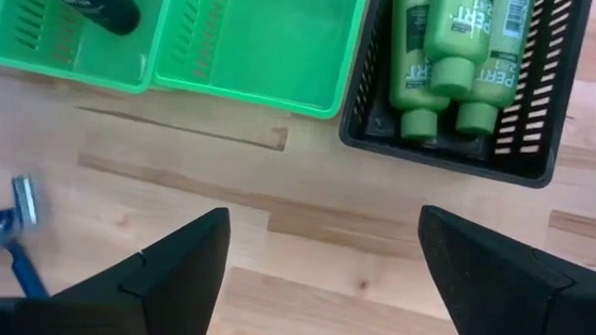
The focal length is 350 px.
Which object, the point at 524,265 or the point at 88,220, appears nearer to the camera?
the point at 524,265

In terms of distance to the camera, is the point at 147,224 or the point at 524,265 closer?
the point at 524,265

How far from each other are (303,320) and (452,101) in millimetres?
180

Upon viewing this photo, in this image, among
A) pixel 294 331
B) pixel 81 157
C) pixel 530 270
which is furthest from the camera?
pixel 81 157

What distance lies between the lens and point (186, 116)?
0.258 meters

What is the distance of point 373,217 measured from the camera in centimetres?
24.0

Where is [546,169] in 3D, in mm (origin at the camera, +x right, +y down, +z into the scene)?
(130, 1, 181)

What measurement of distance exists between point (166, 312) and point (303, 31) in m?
0.223

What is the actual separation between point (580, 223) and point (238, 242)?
0.751ft

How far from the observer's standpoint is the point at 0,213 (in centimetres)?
26.7

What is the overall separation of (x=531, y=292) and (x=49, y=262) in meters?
0.312

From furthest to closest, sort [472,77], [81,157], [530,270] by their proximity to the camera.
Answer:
[81,157] → [472,77] → [530,270]

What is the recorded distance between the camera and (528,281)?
0.211ft

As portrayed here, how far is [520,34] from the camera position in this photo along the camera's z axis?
20.9 centimetres

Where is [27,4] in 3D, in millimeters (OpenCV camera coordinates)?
(-178, -107, 228)

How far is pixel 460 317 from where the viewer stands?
0.283ft

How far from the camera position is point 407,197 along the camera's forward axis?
0.238 meters

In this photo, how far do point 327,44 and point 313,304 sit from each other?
0.600 ft

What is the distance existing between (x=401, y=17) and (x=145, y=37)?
185 millimetres

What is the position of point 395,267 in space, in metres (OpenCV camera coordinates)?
(0.067, 0.068, 0.237)

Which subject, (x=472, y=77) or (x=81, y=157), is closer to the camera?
(x=472, y=77)

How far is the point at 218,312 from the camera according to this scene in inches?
9.81

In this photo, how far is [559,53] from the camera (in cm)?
18.7
